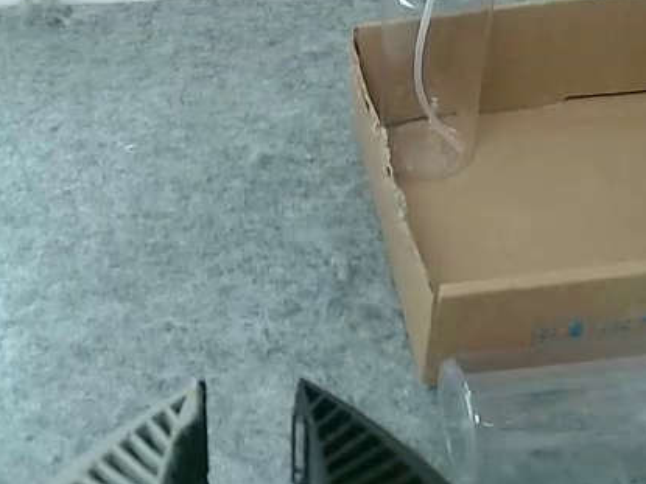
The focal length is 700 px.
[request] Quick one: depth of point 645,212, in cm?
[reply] approx. 37.3cm
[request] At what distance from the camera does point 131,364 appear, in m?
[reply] approx. 0.319m
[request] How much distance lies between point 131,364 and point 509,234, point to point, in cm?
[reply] approx. 20.1cm
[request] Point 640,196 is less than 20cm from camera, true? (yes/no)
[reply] no
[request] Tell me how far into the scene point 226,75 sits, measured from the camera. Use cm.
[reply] approx. 48.0cm
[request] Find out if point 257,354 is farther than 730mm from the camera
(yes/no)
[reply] no
